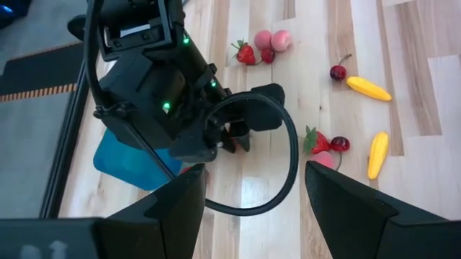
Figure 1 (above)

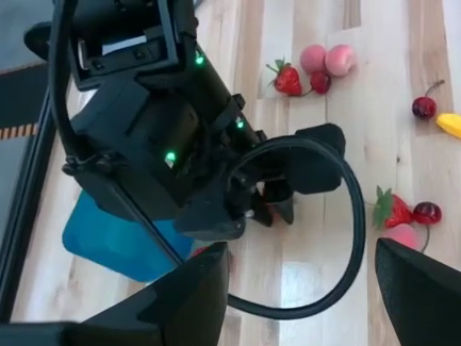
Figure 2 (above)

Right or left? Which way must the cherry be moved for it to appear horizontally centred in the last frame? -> Left
